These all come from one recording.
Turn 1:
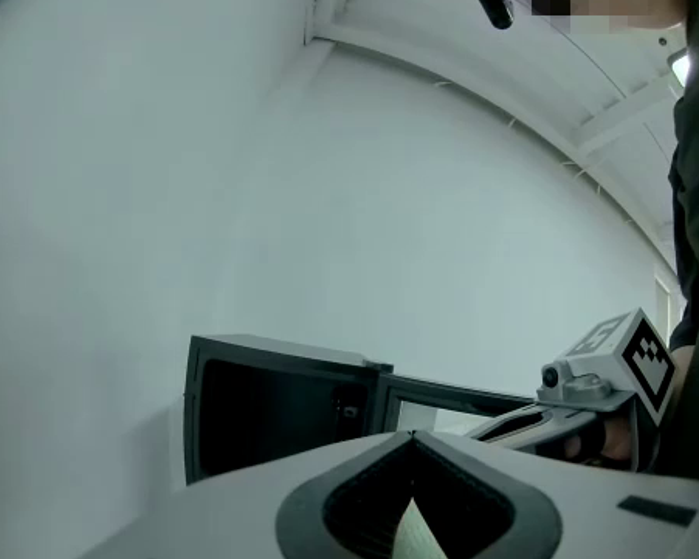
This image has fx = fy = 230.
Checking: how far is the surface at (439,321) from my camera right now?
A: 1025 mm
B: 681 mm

A

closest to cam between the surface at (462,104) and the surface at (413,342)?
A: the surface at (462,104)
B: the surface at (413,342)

B

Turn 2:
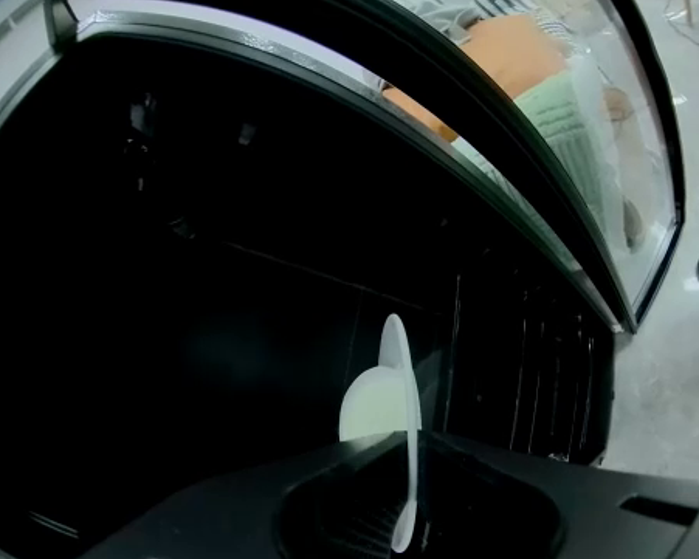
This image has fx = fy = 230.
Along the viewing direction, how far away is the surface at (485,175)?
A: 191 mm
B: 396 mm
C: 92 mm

A

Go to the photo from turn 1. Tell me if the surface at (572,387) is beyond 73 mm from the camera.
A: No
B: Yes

B

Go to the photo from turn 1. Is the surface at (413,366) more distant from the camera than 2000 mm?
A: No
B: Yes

A

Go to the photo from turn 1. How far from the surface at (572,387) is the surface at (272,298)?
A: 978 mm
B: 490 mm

A

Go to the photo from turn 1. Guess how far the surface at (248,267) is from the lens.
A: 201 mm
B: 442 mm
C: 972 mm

C

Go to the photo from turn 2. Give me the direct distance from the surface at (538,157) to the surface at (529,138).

18 mm

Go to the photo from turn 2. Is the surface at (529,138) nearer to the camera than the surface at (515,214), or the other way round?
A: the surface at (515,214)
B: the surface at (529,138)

B

